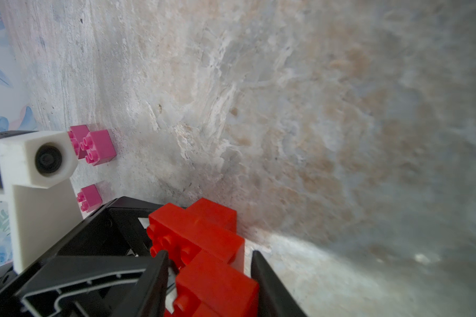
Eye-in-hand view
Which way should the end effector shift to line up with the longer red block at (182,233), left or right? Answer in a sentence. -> In this image, the longer red block at (182,233) sits on the gripper's left.
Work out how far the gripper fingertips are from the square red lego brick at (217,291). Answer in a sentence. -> The gap between the jaw tips and the square red lego brick at (217,291) is about 2.6 centimeters.
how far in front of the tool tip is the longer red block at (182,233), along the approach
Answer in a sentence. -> In the pointing direction, the distance still to close between the jaws and the longer red block at (182,233) is 0.6 centimeters.
